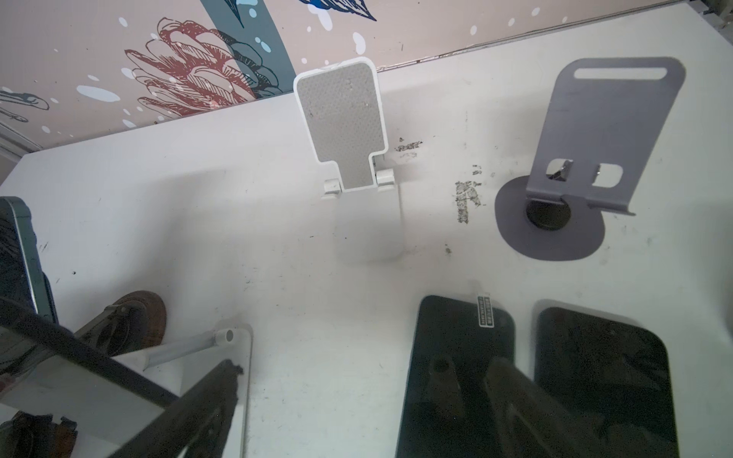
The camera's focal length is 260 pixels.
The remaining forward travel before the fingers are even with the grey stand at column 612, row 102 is 10 cm.
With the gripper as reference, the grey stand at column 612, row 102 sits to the right.
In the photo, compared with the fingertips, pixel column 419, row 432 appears lower.
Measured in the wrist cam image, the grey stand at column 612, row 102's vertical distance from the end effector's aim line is 8 cm up.
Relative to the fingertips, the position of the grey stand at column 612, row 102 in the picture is higher.
